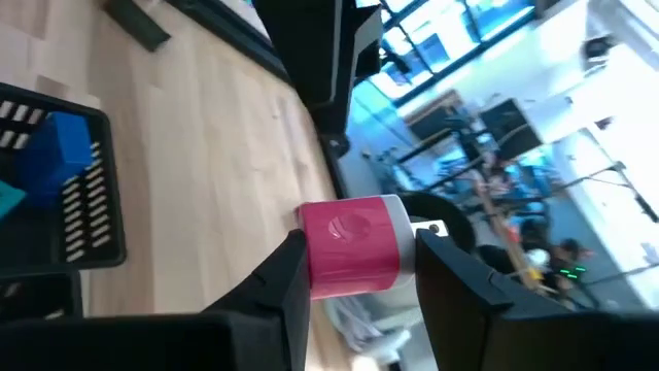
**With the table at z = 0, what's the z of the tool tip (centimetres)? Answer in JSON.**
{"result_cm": 20.4}

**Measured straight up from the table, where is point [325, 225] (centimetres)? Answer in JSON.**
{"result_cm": 20.1}

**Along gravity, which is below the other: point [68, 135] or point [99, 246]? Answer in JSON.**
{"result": "point [99, 246]"}

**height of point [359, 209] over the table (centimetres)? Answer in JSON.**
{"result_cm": 20.9}

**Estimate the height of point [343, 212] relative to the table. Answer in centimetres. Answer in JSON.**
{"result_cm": 20.5}

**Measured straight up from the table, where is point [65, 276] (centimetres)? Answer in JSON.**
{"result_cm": 5.5}

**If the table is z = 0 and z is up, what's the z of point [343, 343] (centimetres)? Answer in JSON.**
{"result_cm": 0.0}

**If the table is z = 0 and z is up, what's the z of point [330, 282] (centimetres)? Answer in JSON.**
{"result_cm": 19.6}

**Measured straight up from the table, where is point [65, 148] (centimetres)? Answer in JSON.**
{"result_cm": 6.2}

